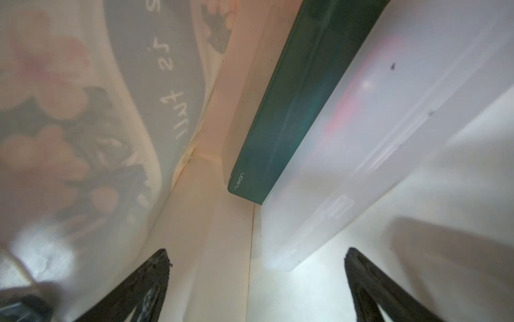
By how much, and which way, is the dark green case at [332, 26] off to the side of the gripper? I need it in mm. Use signs: + is left.
Answer:
-53
In gripper-forward terms, how far away is the dark green case from the tips? I need it in mm.
Answer:
86
